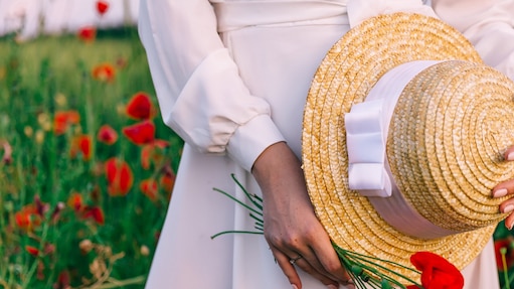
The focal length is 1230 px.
| straight-line distance the straw boater hat at (418,138) to the ruffled cuff at (252,140) | 0.8 feet |
| the spot at pixel (180,77) z distance from camera | 5.3 feet |
| est. distance the spot at pixel (354,38) to the spot at pixel (215,223) | 1.1 feet |
| measured distance the spot at pixel (343,48) to the spot at pixel (180,77) | 0.7 feet |
